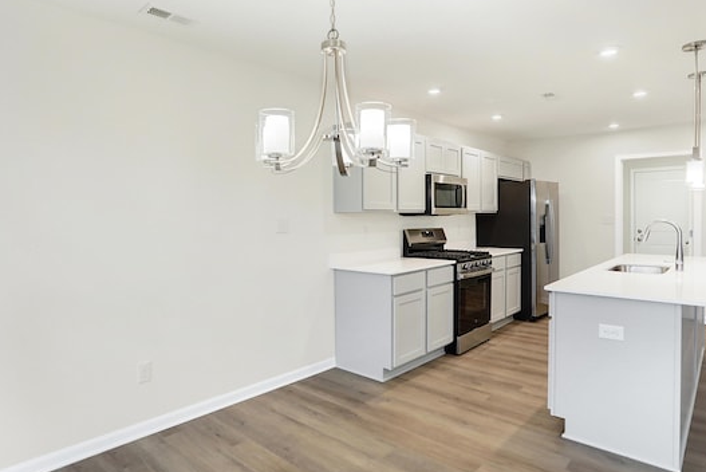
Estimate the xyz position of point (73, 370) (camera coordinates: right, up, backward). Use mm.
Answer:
(-1579, -758, -2543)

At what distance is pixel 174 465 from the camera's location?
2494 millimetres

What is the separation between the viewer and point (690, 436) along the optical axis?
2810mm

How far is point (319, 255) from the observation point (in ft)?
13.1

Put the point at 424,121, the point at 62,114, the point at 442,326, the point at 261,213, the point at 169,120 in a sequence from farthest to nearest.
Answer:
the point at 424,121 → the point at 442,326 → the point at 261,213 → the point at 169,120 → the point at 62,114

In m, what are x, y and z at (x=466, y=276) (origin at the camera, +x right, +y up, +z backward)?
(1.12, -0.40, -4.55)

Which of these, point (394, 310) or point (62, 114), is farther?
point (394, 310)

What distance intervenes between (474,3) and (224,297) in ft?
8.08

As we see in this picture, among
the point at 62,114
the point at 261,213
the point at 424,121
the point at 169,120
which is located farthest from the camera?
the point at 424,121

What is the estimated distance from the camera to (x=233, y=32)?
2.85m

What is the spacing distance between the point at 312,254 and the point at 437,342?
4.61 feet

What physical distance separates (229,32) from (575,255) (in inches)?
227

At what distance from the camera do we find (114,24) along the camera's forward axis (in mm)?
2682

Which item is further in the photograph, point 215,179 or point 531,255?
point 531,255

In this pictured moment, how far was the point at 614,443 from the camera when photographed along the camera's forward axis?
263 centimetres

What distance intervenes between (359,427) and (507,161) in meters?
4.55

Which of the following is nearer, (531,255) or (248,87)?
(248,87)

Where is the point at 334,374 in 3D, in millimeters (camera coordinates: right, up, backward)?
(-164, -1187, -3935)

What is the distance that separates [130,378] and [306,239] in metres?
1.68

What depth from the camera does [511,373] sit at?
3.92 m

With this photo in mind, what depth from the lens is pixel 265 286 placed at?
354 centimetres

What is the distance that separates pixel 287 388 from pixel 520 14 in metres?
3.05

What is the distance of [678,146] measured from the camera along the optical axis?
5.90 m
